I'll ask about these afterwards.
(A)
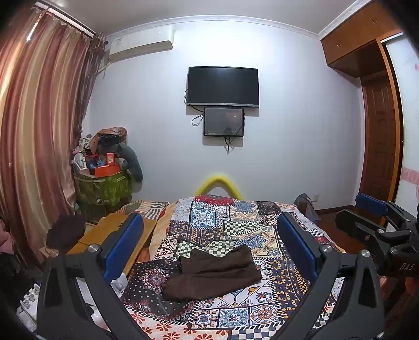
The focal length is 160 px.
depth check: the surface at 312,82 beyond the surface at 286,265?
yep
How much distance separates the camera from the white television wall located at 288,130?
5.2 feet from the camera.
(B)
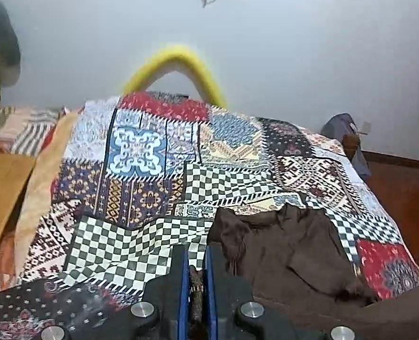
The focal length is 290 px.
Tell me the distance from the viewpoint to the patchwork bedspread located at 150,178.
Maybe 2.0 feet.
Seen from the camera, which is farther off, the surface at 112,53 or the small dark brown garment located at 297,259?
Looks like the surface at 112,53.
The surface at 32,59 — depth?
Around 4.1 feet.
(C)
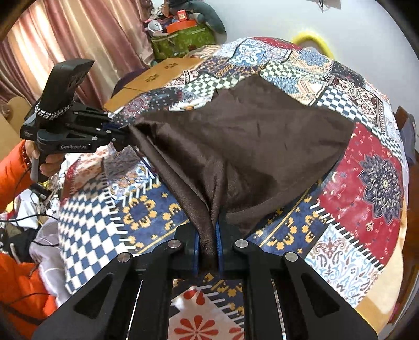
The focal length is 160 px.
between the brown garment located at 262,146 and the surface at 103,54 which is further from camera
It's the surface at 103,54.
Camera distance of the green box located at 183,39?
3.6 feet or so.
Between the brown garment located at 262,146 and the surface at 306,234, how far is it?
~0.4 feet
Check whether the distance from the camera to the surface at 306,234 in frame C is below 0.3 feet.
nope
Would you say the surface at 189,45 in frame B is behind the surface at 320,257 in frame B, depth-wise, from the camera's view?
yep
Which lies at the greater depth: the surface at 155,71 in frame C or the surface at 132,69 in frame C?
I think the surface at 132,69 in frame C.
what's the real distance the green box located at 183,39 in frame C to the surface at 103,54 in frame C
approx 2.7 feet
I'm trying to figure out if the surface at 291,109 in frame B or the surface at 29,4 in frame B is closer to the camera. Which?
The surface at 29,4 in frame B is in front.
